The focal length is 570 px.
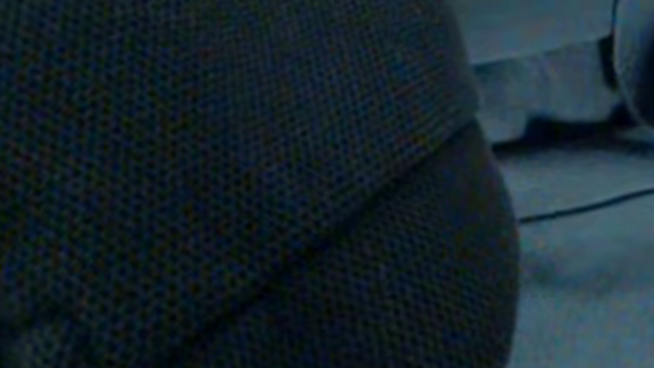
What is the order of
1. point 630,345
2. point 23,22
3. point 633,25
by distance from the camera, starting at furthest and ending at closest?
point 630,345, point 633,25, point 23,22

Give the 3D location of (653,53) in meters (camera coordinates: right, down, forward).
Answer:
(0.093, -0.037, 0.158)

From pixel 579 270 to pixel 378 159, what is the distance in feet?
0.460

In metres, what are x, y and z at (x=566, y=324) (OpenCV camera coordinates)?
(0.074, 0.043, 0.179)

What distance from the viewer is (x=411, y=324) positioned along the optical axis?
0.059 metres

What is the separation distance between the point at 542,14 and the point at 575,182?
2.00 inches

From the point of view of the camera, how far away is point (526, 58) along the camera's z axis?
167 millimetres

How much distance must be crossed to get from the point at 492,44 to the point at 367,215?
121 mm

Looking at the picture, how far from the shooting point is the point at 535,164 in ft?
0.553

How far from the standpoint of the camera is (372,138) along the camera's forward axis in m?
0.061

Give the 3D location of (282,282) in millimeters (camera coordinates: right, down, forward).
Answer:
(-4, 10, 57)

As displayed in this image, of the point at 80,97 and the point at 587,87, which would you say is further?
the point at 587,87

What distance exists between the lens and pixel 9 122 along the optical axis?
5.4 centimetres

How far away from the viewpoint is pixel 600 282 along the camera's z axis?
178 mm

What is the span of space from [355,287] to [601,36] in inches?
5.66

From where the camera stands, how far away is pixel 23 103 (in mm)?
54

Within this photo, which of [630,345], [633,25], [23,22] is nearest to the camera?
[23,22]

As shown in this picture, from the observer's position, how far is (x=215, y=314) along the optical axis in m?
0.055

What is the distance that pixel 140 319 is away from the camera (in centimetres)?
5.3

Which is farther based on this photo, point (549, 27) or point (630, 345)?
point (630, 345)

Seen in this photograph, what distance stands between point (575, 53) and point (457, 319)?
13.5cm

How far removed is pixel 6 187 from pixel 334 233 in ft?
0.103

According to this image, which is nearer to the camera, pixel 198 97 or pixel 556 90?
pixel 198 97
